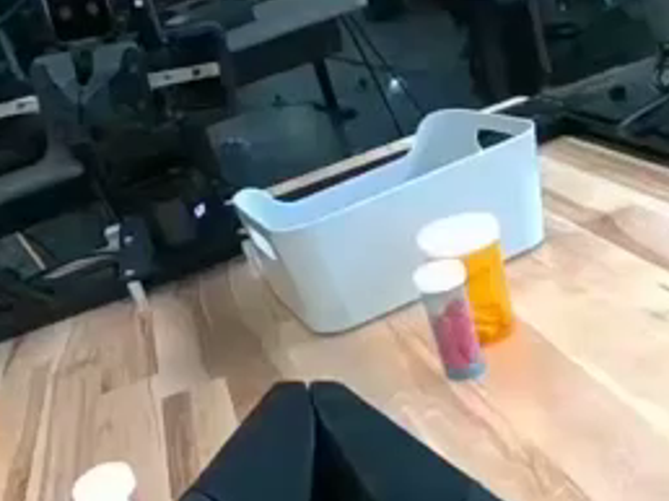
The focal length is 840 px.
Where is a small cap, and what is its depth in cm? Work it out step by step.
Pixel: (465, 232)
Edges: (422, 247), (496, 223)
Span in pixels = sqrt((496 - 422)^2 + (247 - 223)^2) = 78 px
True span: about 4.4 cm
Distance = focal length * true span / span in pixels = 840 * 4.4 / 78 = 47.4 cm
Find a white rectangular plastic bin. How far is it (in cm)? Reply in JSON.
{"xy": [333, 253], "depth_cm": 52.2}
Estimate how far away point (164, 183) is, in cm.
73.9
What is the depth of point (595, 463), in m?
0.357
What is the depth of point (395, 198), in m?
0.521
